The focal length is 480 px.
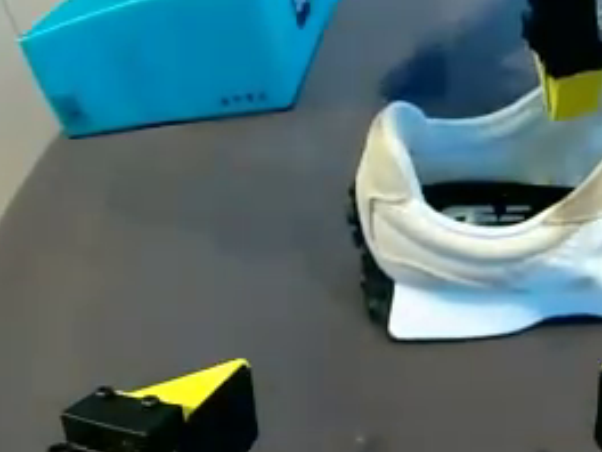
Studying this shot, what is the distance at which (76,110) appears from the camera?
1.652 ft

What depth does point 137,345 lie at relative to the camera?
0.314 meters

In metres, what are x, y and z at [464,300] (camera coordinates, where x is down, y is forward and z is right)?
(0.039, 0.234, 0.082)

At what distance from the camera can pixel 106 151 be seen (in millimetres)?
497

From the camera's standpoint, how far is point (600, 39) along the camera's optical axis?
5.72 inches

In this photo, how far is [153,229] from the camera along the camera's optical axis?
0.388 metres

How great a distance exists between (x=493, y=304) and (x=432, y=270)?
44 mm

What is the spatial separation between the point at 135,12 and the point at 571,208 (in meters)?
0.392

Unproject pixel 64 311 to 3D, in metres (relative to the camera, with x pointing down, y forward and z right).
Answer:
(0.070, 0.354, -0.194)

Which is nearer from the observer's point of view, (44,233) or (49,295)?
(49,295)

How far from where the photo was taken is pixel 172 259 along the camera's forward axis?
0.359 m

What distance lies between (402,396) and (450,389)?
26mm

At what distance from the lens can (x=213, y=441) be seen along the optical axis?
3.78 inches

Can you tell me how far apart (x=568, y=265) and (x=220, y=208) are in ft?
0.875

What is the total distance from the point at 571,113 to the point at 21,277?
45.2 cm

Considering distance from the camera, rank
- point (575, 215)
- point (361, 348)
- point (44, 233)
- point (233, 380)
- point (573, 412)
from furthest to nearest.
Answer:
point (44, 233), point (361, 348), point (573, 412), point (575, 215), point (233, 380)

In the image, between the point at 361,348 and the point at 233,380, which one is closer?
the point at 233,380

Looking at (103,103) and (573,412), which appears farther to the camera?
(103,103)

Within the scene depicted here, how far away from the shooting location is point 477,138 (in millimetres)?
241

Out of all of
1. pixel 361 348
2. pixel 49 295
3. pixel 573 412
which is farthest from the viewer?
pixel 49 295

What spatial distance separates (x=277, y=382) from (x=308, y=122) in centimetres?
24.0

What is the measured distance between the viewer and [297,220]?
34.9 cm

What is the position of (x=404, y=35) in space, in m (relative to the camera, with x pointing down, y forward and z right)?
(-0.210, 0.495, 0.108)
